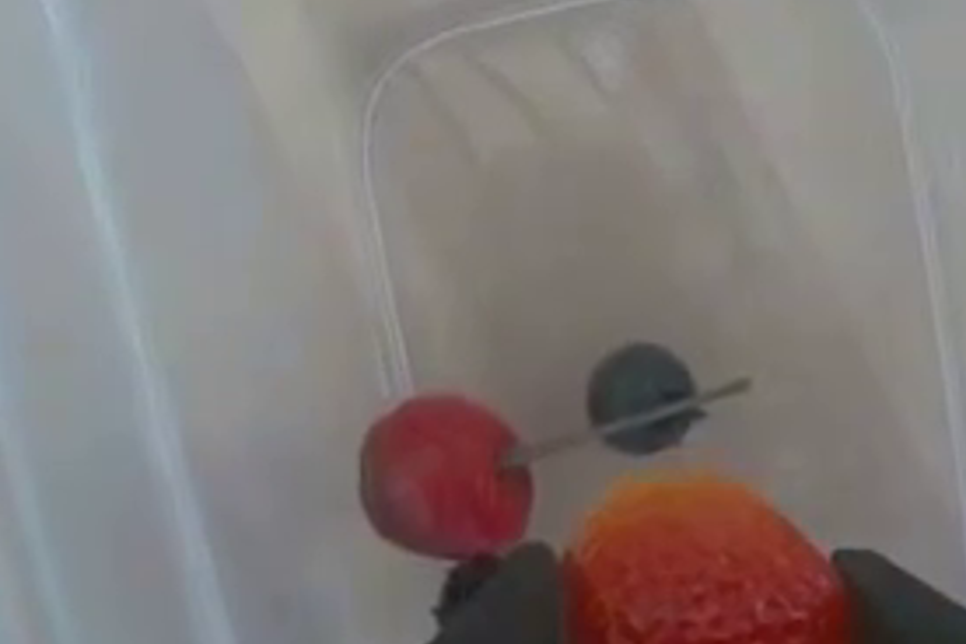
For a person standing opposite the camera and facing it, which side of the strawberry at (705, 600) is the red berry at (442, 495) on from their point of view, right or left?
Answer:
Right
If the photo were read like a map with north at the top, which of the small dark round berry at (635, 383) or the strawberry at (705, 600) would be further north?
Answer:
The small dark round berry
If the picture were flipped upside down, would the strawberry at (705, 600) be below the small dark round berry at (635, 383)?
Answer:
No
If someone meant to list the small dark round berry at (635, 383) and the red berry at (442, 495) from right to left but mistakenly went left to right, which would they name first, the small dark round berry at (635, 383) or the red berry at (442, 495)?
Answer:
The red berry
